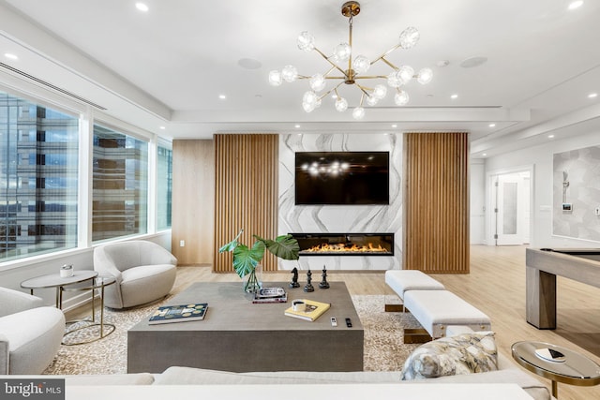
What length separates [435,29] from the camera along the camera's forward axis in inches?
87.7

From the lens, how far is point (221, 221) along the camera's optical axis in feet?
16.3

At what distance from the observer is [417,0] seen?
1.91m

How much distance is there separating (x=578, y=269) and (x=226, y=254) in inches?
178

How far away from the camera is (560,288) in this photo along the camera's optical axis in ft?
13.3

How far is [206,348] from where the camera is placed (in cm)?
179

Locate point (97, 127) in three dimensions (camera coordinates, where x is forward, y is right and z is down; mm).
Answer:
(3975, -2916, -1042)

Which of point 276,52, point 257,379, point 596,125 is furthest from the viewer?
point 596,125

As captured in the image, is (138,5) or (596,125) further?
(596,125)

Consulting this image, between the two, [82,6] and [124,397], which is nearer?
[124,397]

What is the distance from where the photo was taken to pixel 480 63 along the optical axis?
2.76m

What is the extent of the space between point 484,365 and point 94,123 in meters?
4.86

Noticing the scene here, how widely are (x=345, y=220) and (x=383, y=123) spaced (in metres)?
1.74

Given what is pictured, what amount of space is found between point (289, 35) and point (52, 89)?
2.75m

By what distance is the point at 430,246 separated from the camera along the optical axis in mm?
4809

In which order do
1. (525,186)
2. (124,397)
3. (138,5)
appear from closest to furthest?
(124,397) → (138,5) → (525,186)

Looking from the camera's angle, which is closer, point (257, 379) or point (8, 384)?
point (8, 384)

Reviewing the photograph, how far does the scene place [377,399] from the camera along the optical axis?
0.56m

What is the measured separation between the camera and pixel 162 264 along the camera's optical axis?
3.76 meters

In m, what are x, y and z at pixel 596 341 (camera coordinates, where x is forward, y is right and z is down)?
(2.54, 2.74, 1.31)

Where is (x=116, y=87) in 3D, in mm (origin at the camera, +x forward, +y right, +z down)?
(3092, -2058, -1263)

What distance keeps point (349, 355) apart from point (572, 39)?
3.16 metres

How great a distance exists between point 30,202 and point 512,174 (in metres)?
10.1
